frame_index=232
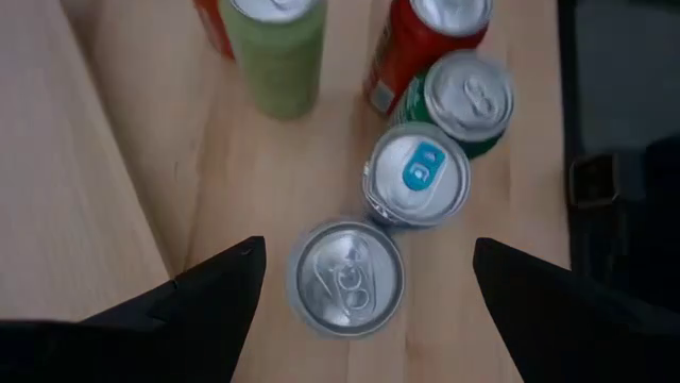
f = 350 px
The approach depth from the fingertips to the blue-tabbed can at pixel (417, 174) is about 0.066 metres.
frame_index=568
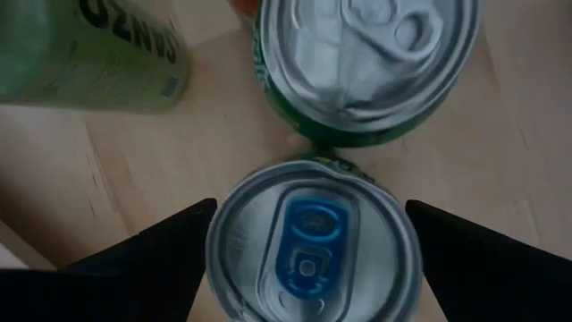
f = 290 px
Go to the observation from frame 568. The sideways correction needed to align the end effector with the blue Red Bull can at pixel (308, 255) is 0.005 metres to the left.
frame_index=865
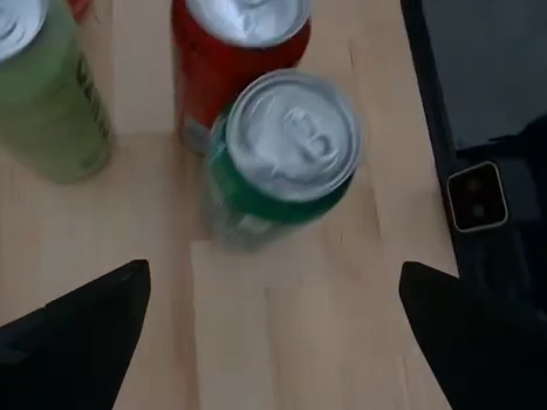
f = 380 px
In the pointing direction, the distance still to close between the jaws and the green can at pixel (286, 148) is 0.044 metres.
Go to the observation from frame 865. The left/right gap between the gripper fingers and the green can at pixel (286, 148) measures 0.005 metres to the right.
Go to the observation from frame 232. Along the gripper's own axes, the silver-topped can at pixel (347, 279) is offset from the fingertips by 0.008 metres to the left, 0.043 metres down and 0.051 metres forward.
